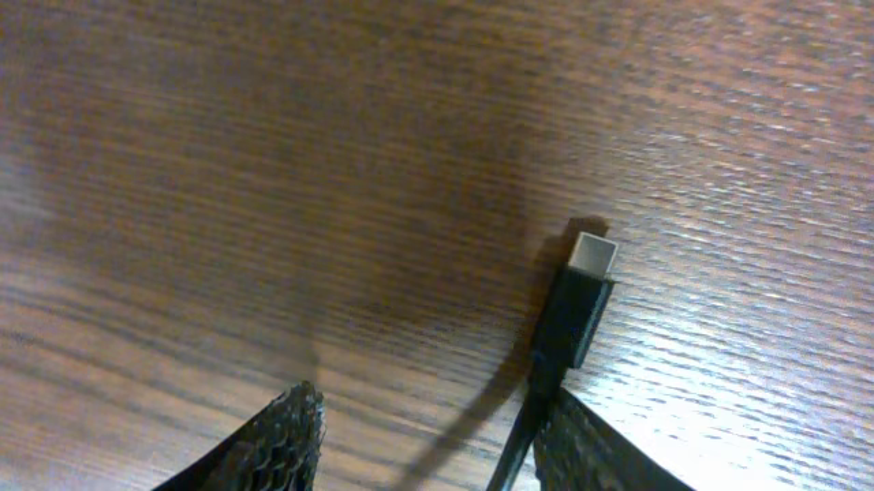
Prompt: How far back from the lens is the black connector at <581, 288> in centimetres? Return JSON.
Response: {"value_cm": 8.7}

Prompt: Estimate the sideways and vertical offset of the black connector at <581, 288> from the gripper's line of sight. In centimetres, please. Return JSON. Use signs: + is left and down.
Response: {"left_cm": -2.9, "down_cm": -2.7}

